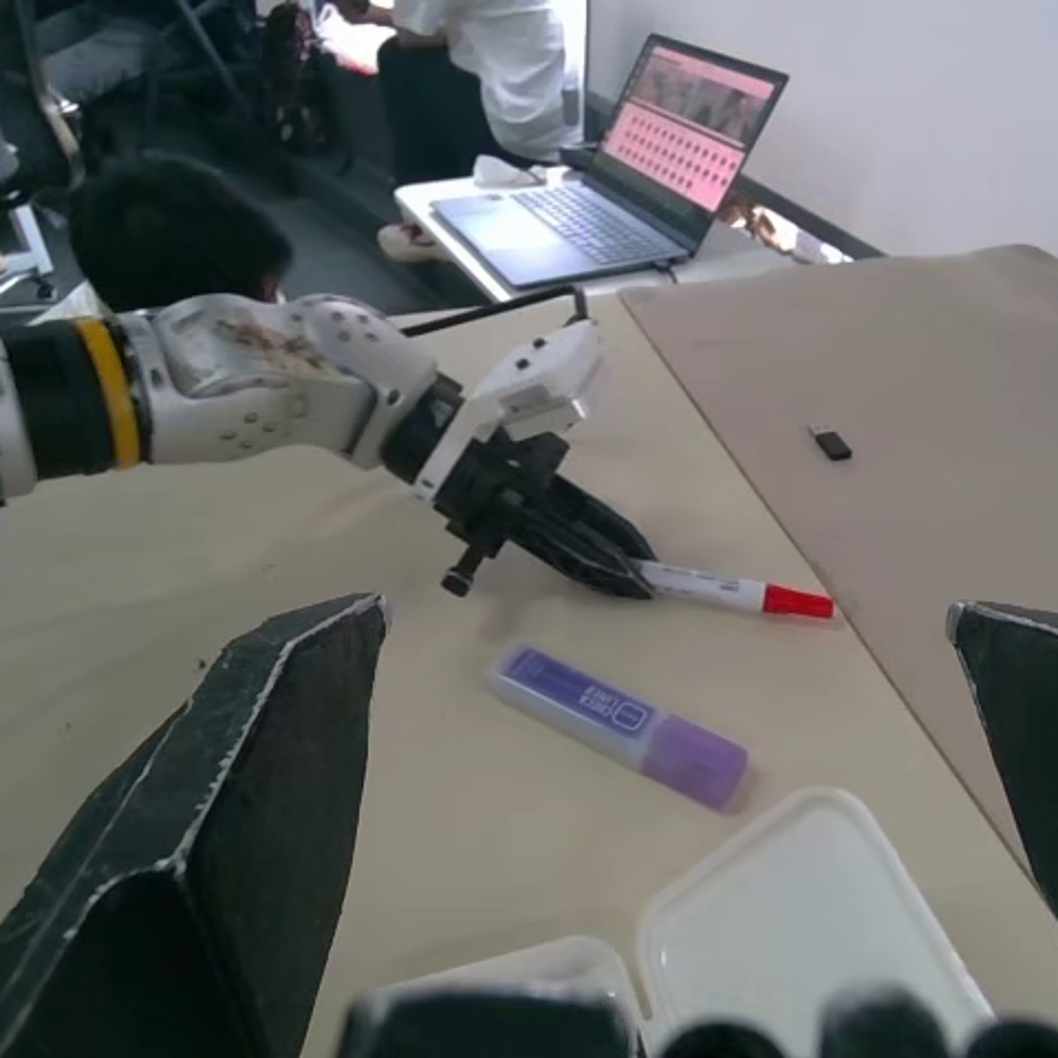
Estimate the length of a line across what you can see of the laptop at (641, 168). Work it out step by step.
Physical size: about 41.8 cm
Edges: (501, 277), (770, 70)
Apparent size = sqrt((770 - 501)^2 + (277 - 70)^2) = 339 px
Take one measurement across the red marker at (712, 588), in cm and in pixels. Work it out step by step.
Physical size: about 8.7 cm
Edges: (642, 575), (833, 612)
Apparent size = sqrt((833 - 642)^2 + (612 - 575)^2) = 195 px
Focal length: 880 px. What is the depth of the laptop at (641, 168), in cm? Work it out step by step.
Distance = focal length * physical size / apparent size = 880 * 41.8 / 339 = 108.5 cm
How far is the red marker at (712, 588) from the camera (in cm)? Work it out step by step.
Distance = focal length * physical size / apparent size = 880 * 8.7 / 195 = 39.3 cm
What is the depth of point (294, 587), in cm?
40.2
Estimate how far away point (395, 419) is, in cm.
37.5
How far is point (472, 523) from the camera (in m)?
0.377
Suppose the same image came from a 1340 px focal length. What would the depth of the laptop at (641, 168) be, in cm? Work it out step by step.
Distance = focal length * physical size / apparent size = 1340 * 41.8 / 339 = 165.2 cm
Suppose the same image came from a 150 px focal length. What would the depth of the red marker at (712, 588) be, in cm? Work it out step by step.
Distance = focal length * physical size / apparent size = 150 * 8.7 / 195 = 6.7 cm
